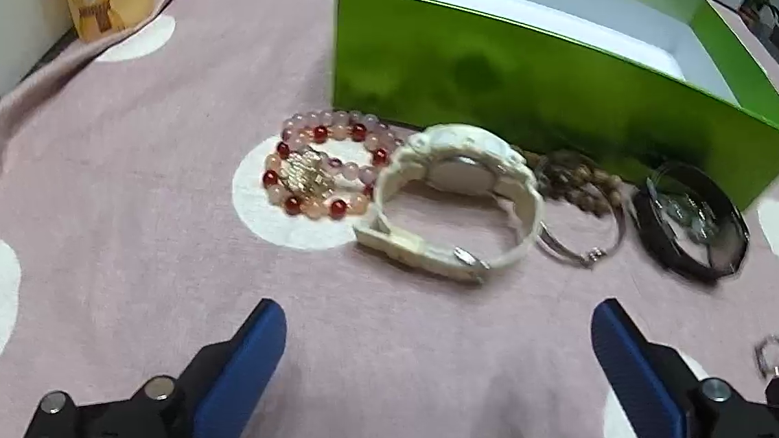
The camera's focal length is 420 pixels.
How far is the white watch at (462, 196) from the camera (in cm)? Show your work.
Real size ≈ 6.0 cm
Endpoints: (426, 270), (494, 134)
Size in pixels = √((494 - 426)² + (270 - 134)²) = 152 px
Depth = focal length · real size / size in pixels = 420 · 6.0 / 152 = 16.6 cm
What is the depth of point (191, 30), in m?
0.24
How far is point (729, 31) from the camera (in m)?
0.27
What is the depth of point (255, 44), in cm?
24.2
